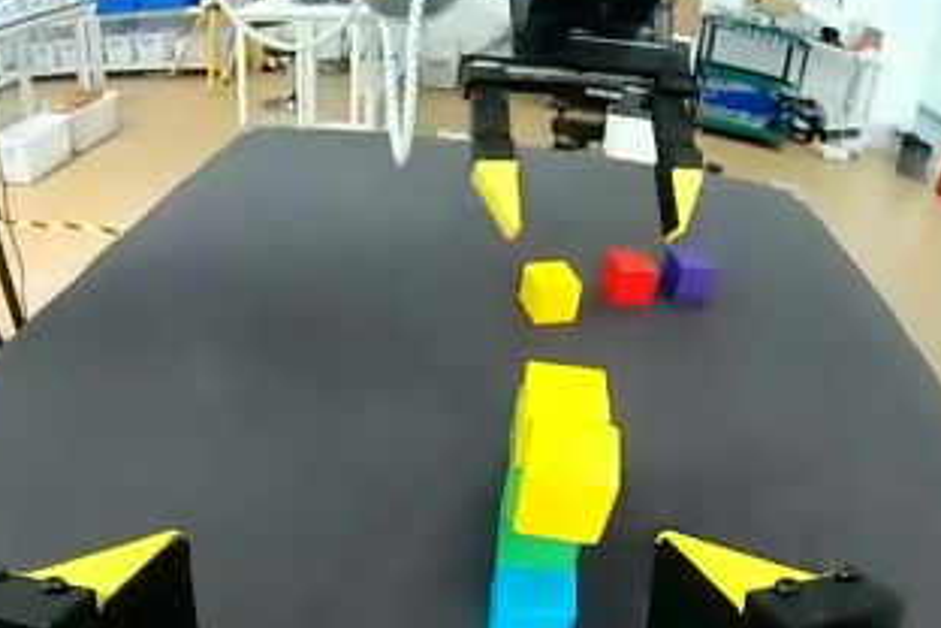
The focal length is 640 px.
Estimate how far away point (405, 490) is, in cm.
29.7
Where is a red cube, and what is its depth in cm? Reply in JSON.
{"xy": [628, 279], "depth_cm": 44.1}
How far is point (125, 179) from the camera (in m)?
2.554
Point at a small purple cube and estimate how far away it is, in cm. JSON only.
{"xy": [689, 267], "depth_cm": 45.0}
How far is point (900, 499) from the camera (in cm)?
29.3
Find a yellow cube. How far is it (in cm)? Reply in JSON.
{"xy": [568, 478], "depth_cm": 19.4}
